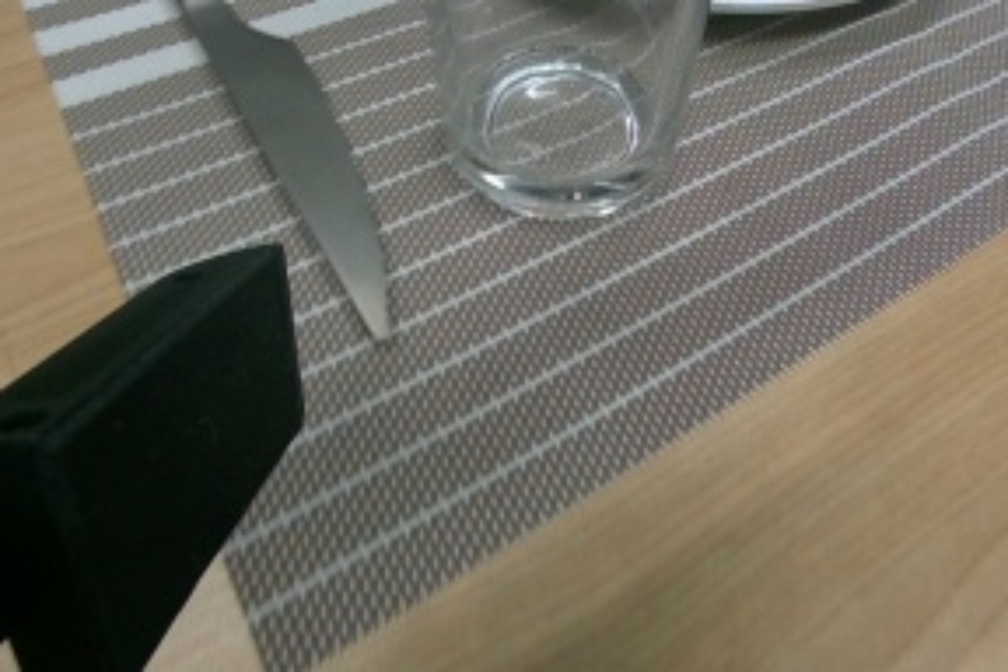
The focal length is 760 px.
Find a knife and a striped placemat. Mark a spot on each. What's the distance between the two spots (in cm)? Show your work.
Knife: pixel (274, 92), depth ≈ 19.7 cm
Striped placemat: pixel (901, 117), depth ≈ 20.8 cm
Gap across the image ≈ 16.7 cm
Depth gap = 20.8 - 19.7 = 1.1 cm
Total distance = √(gap across the image² + depth gap²) = √(16.7² + 1.1²) = 16.7 cm
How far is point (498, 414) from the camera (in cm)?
15.1
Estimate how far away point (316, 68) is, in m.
0.205
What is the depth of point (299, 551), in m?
0.134
